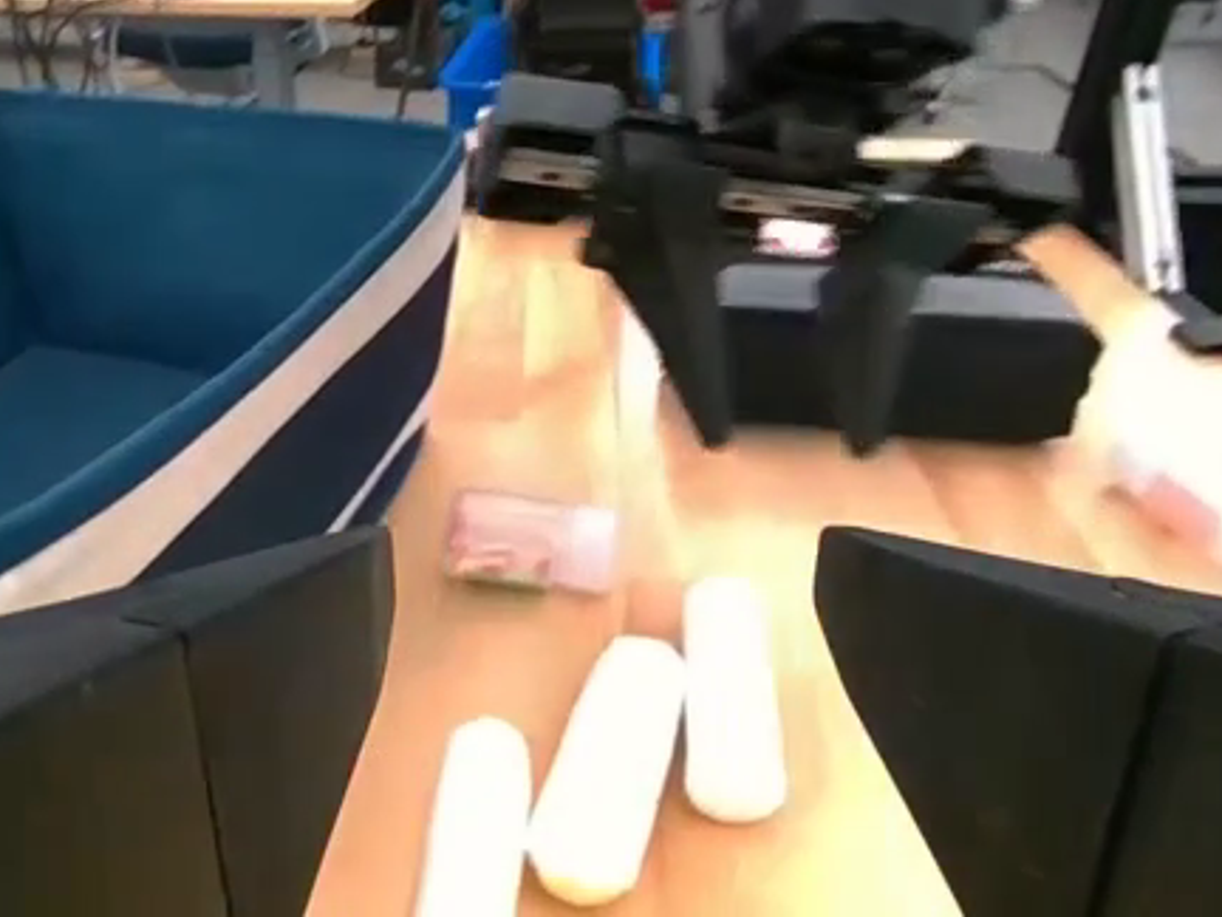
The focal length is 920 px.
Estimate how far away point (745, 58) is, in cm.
25.8
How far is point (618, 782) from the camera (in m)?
0.253
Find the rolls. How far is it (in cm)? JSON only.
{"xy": [606, 731], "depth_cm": 26.7}
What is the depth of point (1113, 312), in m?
0.535
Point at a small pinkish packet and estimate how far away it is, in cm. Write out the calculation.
Pixel: (530, 547)
Opposite edges: (452, 532), (615, 552)
Span in pixels = sqrt((615 - 452)^2 + (552 - 532)^2) = 164 px
Real span ≈ 6.3 cm
Depth = focal length * real span / span in pixels = 920 * 6.3 / 164 = 35.3 cm
